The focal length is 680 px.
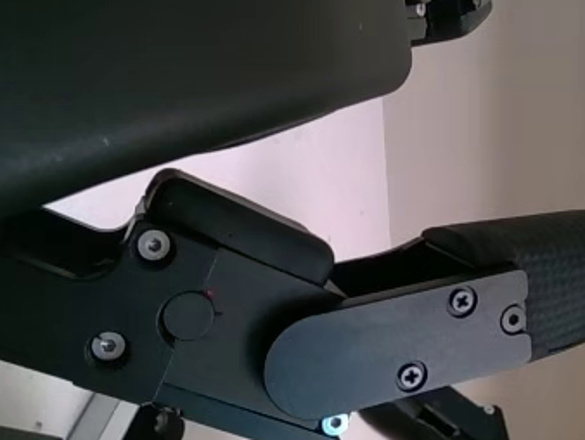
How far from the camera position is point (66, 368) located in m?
0.08

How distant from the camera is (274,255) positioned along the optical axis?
84mm

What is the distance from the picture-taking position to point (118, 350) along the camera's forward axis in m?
0.08

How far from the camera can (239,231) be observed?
0.08 meters

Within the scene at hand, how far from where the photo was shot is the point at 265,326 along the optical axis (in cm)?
8.4
